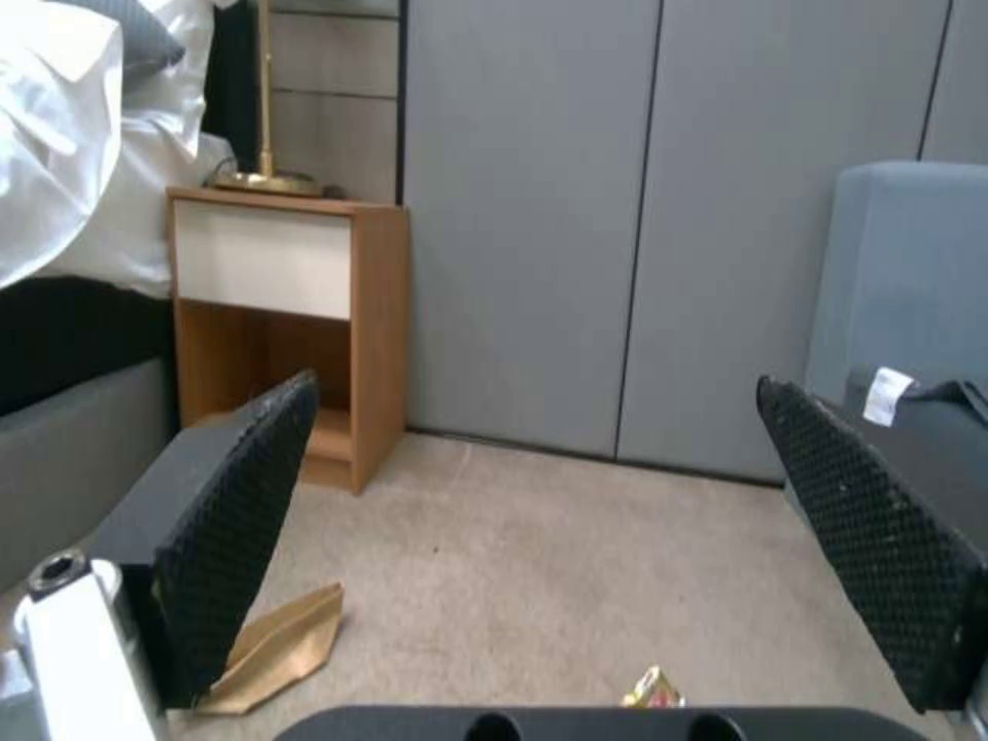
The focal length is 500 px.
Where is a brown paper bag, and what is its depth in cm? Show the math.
Position in the image: (279, 648)
Edges: (253, 622), (292, 685)
Size in pixels = √((292 - 253)² + (685 - 622)²) = 74 px
True size ≈ 9.3 cm
Distance = focal length × true size / size in pixels = 500 × 9.3 / 74 = 62.8 cm
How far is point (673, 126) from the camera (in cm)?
109.2
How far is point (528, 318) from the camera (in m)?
1.264
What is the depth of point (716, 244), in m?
1.126
